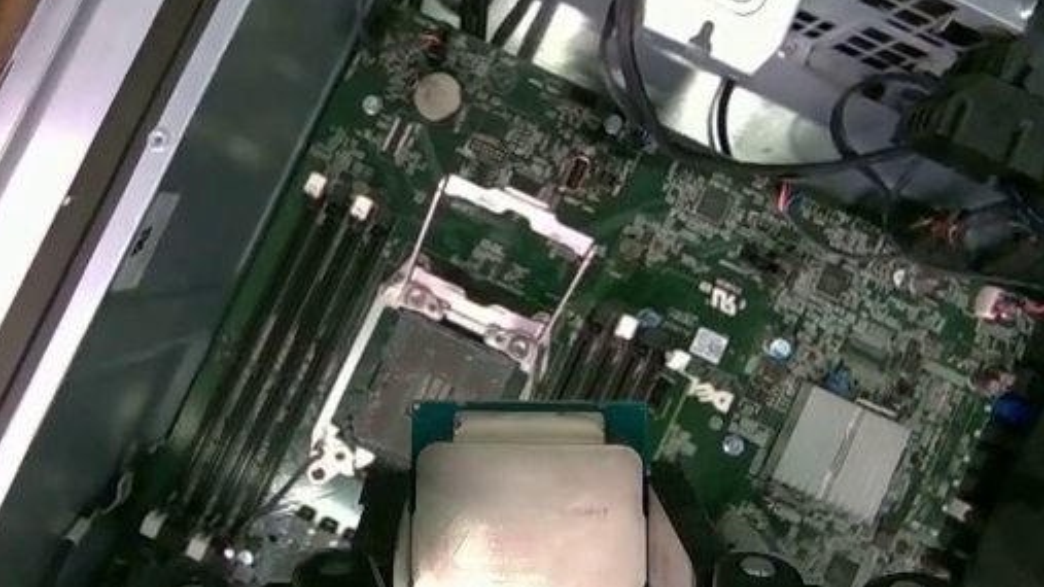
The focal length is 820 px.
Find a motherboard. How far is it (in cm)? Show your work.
Pixel: (478, 239)
Edge pixels: (256, 255), (930, 559)
Apparent size = √((930 − 256)² + (559 − 255)²) = 739 px
Physical size ≈ 30.2 cm
Distance = focal length × physical size ÷ apparent size = 820 × 30.2 ÷ 739 = 33.5 cm
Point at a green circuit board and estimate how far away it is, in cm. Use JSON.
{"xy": [762, 318], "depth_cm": 33.7}
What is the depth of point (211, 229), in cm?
27.7
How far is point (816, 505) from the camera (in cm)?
33.0
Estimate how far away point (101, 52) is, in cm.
36.6
